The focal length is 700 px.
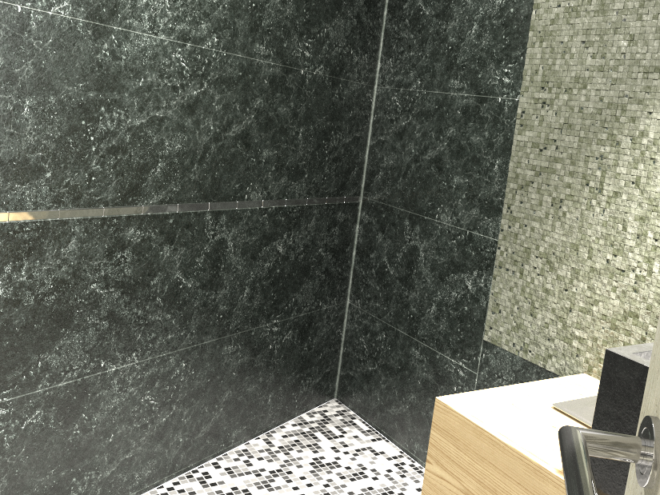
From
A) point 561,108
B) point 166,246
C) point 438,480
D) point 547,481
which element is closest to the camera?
point 547,481

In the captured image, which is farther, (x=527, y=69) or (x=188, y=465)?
(x=188, y=465)

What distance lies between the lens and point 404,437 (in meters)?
3.20

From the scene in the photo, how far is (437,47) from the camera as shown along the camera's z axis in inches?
119

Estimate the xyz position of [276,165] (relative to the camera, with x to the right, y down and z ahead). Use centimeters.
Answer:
(-21, -34, 296)

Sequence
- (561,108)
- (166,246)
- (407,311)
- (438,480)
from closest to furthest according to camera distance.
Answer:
(438,480) < (561,108) < (166,246) < (407,311)

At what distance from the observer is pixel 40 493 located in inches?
94.1

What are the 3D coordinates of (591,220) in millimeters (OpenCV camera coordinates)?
(876, -90, 2250)

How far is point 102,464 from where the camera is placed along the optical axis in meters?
2.56

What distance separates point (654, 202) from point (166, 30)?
1655mm

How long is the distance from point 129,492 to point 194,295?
0.73 m

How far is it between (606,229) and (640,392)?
0.92m

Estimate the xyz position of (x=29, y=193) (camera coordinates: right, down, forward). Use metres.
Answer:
(-0.82, -0.15, 2.13)

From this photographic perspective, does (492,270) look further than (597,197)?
Yes

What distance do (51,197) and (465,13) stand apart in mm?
1713

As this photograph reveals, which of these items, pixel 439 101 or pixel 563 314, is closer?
pixel 563 314

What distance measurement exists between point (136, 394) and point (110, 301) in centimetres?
39

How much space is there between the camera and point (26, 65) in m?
2.04

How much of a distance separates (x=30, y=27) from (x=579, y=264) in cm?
177

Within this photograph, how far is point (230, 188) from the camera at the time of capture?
2773 millimetres

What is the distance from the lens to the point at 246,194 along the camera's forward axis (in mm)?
2853

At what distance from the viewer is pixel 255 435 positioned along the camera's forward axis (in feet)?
10.6

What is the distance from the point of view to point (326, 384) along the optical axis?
12.0 feet
